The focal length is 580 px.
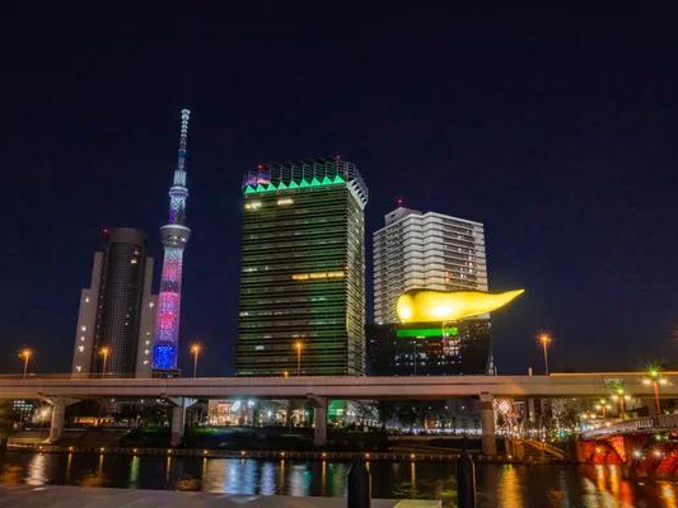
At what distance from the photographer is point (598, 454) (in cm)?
7827

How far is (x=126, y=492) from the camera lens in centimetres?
1879

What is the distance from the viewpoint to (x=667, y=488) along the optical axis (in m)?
52.0

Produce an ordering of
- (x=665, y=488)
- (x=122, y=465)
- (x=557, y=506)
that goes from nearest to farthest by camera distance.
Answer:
(x=557, y=506) → (x=665, y=488) → (x=122, y=465)

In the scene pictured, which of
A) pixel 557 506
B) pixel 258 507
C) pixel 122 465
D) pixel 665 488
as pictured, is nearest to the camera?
pixel 258 507

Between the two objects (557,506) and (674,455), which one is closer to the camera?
(557,506)

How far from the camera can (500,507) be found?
4088 cm

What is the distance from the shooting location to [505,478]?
59230 millimetres

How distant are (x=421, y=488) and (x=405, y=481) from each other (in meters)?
4.27

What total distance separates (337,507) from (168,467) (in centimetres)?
5567

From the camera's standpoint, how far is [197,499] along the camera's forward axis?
1762cm

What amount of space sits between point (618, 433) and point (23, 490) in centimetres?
5991

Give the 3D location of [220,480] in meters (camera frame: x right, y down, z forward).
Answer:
(-10.98, 21.04, 54.01)

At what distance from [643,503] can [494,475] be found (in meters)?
19.6

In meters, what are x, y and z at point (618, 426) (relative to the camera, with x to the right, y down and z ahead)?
(30.25, 18.61, 63.21)

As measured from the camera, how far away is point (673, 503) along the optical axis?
43.0m

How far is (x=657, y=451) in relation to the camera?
59.4 m

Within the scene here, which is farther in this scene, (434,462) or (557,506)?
(434,462)

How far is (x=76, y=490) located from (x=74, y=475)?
4381cm

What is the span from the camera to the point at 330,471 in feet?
211

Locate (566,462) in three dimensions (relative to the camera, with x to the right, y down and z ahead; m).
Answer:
(29.50, 27.09, 75.74)

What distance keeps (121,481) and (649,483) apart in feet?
163
